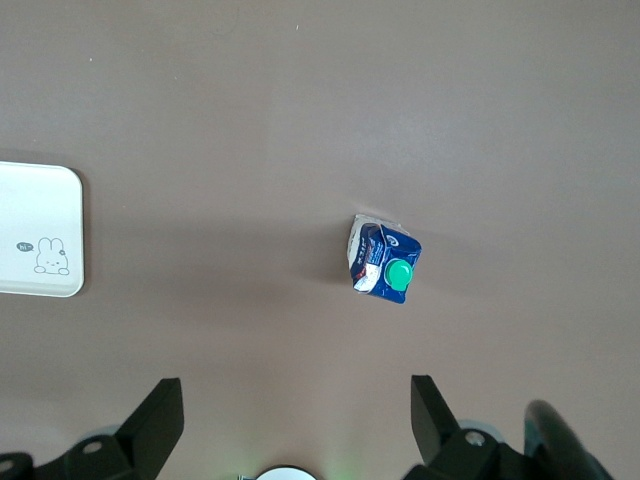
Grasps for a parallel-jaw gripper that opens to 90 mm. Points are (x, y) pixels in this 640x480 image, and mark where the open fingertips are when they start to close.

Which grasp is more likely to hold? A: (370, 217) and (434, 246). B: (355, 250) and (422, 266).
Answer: B

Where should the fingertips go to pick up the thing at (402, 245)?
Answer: [[355, 253], [418, 272]]

